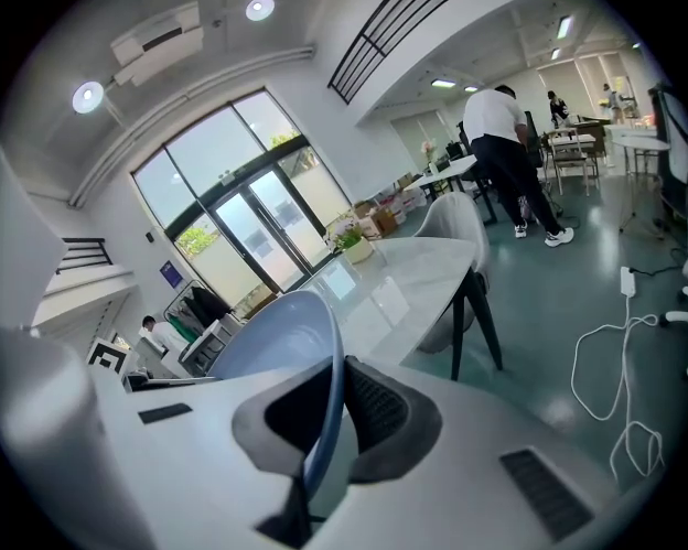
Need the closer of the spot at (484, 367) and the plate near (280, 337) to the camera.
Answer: plate near (280, 337)
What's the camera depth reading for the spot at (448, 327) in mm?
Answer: 516
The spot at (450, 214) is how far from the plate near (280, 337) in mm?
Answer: 752
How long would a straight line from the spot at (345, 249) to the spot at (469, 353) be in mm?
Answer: 871
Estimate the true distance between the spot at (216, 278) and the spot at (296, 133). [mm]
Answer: 3503
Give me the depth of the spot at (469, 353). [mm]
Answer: 740
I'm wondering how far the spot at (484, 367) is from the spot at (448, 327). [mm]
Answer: 461
